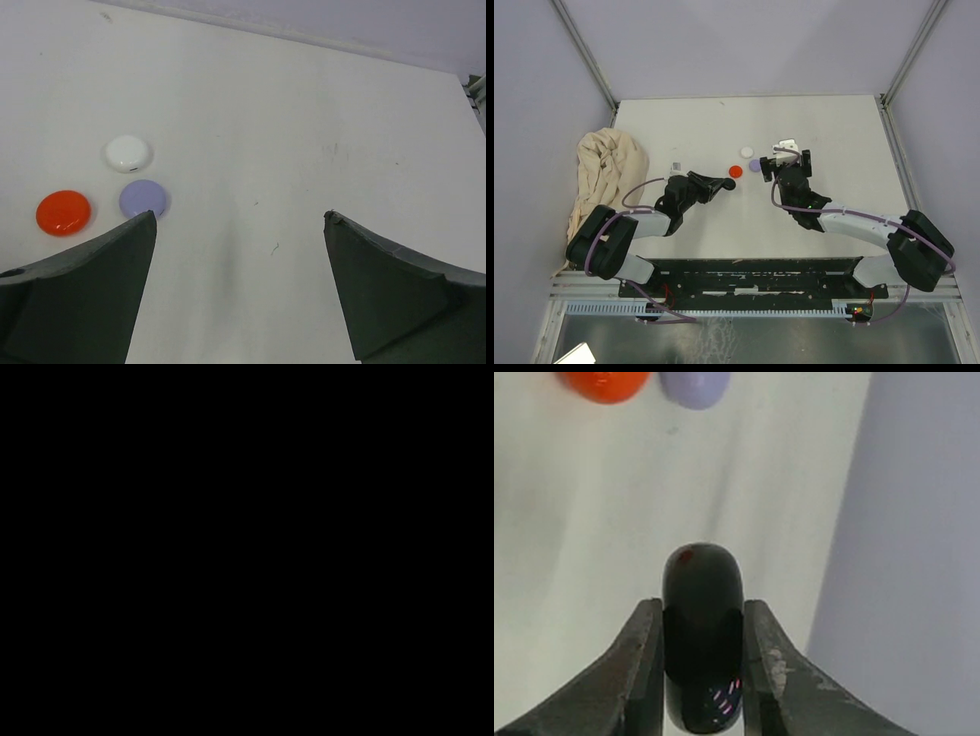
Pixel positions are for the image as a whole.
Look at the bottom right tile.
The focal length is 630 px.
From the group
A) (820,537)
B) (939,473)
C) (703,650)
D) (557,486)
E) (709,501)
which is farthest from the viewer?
(939,473)

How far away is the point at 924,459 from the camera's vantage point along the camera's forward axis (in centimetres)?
81.8

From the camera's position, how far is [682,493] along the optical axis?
32.5 cm

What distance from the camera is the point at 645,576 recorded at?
1.000 ft

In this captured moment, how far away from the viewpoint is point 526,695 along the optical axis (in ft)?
0.761

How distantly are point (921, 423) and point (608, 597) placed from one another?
0.654 meters

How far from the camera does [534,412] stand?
19.9 cm

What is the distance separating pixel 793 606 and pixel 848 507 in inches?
9.62

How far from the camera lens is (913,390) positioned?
83.4 cm

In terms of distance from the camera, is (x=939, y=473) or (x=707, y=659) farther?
(x=939, y=473)

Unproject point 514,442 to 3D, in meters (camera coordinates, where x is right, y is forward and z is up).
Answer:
(-0.070, 0.193, 0.035)

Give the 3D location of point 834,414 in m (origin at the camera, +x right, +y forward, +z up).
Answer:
(0.098, 0.629, 0.141)

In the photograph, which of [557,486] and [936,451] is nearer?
[557,486]

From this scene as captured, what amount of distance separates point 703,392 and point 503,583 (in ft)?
0.412

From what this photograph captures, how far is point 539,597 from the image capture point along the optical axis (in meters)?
0.226

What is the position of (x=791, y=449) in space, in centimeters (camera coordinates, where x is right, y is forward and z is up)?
(4.4, 50.4, 8.4)

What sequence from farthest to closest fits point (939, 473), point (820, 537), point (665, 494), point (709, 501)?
1. point (939, 473)
2. point (820, 537)
3. point (709, 501)
4. point (665, 494)

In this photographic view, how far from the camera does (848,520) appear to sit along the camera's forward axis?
2.738 ft

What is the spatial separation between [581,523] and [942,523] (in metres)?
0.646

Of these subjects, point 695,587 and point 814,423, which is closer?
point 695,587

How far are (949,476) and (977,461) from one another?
4.0 centimetres

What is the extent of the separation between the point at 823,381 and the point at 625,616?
0.349 meters

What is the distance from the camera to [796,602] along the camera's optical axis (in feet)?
2.144
